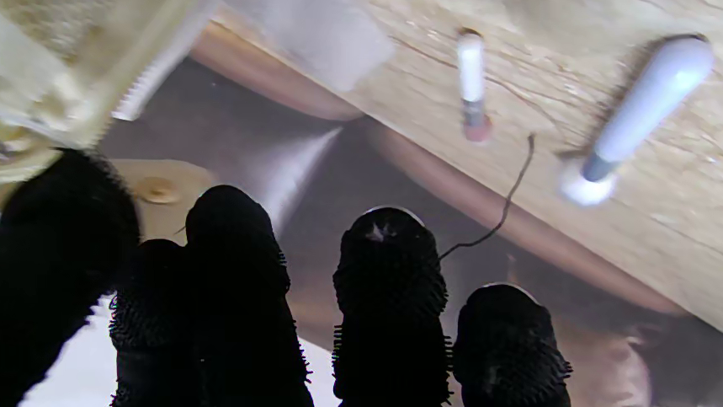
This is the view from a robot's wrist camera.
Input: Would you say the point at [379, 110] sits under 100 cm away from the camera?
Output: yep
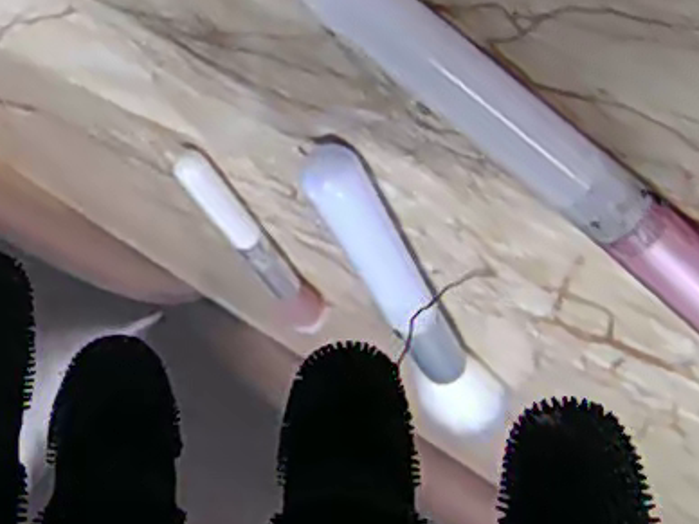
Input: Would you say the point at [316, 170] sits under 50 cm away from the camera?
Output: yep
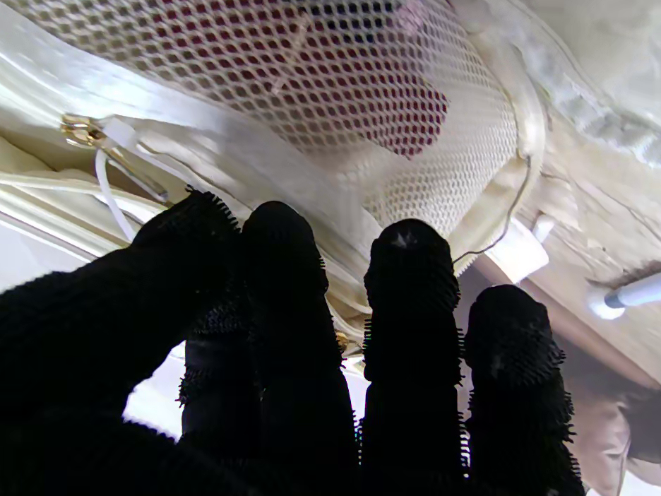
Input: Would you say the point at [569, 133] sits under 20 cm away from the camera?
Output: yep
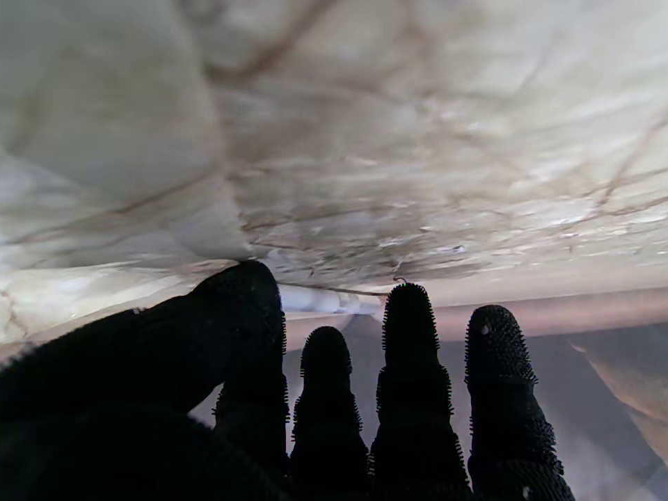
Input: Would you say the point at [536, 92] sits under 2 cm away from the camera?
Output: nope
